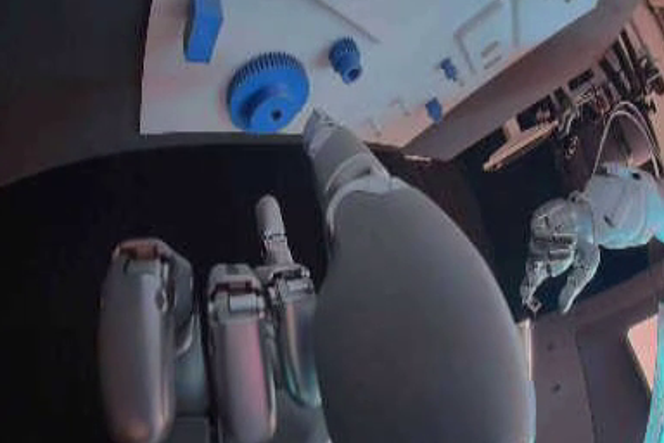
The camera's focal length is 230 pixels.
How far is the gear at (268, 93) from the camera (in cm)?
13.6
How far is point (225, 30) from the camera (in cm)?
9.9
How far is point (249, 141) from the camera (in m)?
0.206
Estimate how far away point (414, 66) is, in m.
0.201
